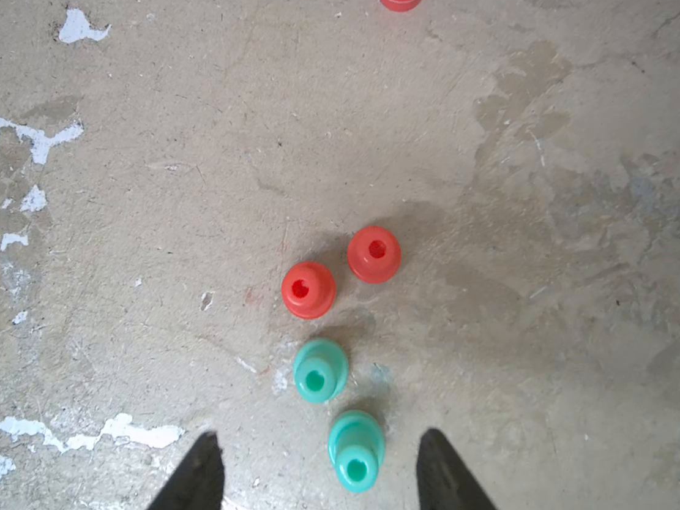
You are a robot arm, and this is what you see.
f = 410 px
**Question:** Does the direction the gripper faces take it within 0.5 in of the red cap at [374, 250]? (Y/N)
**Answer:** N

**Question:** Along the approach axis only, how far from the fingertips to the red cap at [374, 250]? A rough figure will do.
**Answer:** Approximately 9 cm.

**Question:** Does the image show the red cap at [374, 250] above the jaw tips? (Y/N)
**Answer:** Y.

